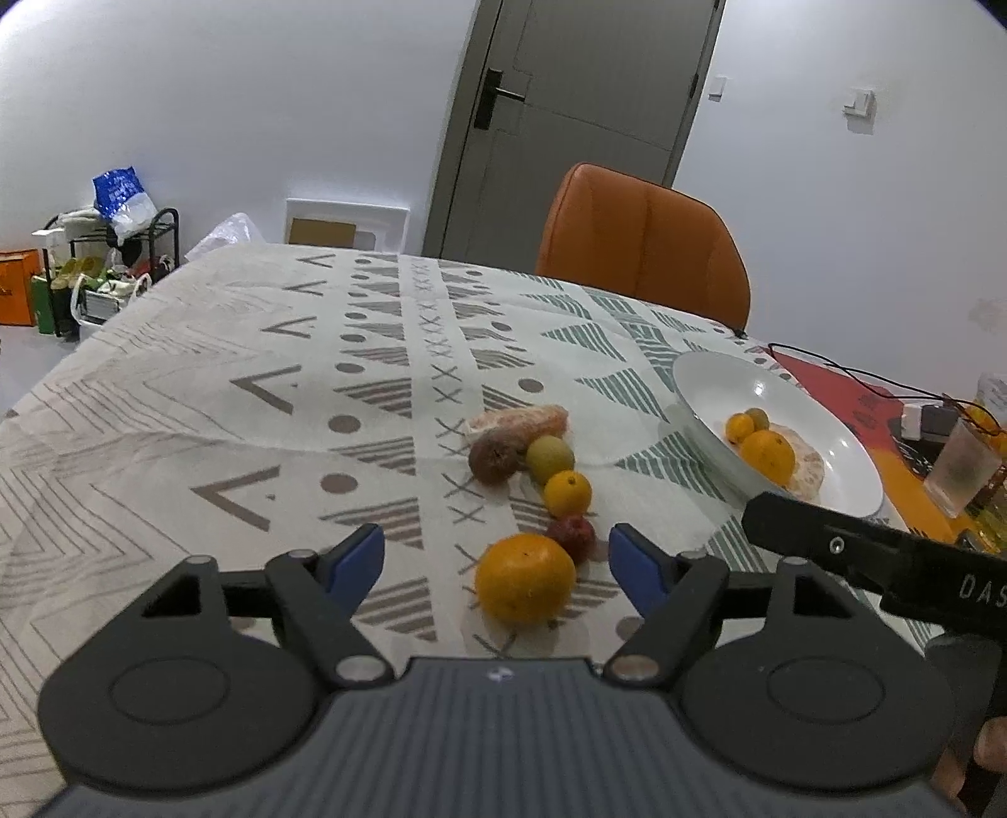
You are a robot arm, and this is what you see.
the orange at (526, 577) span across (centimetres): 4
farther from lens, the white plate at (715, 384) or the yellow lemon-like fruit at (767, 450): white plate
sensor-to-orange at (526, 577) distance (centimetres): 16
